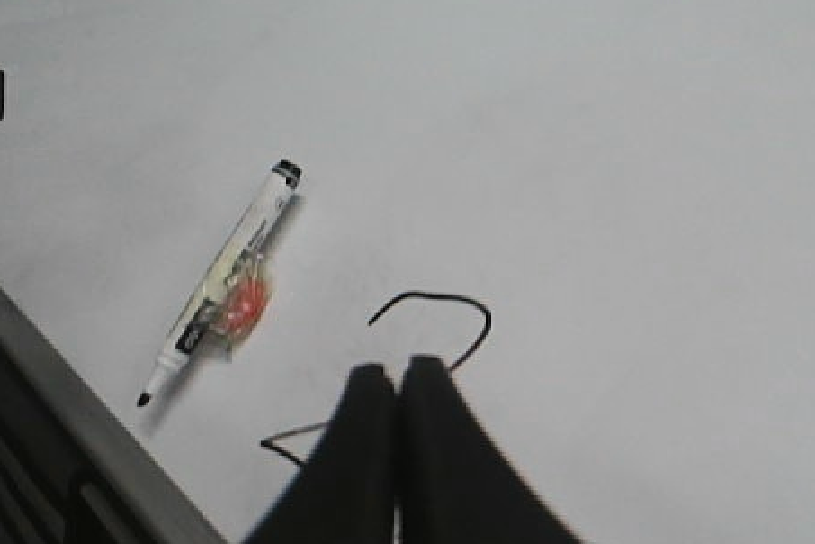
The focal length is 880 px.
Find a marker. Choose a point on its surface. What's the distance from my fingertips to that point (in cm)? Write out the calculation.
Where the fingertips would meet: at (406, 426), depth ≈ 11.7 cm
Marker: at (272, 200), depth ≈ 43.3 cm
Ahead = object depth − fingertip depth = 43.3 − 11.7 = 31.6 cm
Right of the fingertips ≈ -6.4 cm
Down from the fingertips ≈ -2.5 cm
Distance = √(ahead² + right² + down²) = √(31.6² + (-6.4)² + (-2.5)²) = 32.3 cm
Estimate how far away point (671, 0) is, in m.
0.41
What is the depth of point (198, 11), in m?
0.60
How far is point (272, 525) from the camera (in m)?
0.07
